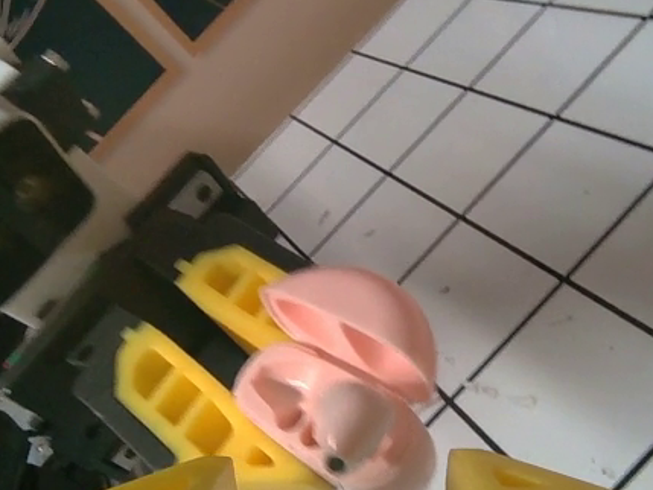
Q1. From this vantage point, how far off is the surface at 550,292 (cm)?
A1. Somewhere near 36 centimetres.

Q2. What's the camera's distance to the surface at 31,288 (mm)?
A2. I'd say 175 millimetres.

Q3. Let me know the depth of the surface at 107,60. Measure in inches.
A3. About 25 inches.

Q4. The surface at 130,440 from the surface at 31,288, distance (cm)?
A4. Somewhere around 6 centimetres.

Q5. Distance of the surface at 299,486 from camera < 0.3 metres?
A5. Yes

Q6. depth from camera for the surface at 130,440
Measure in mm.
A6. 144 millimetres, roughly.

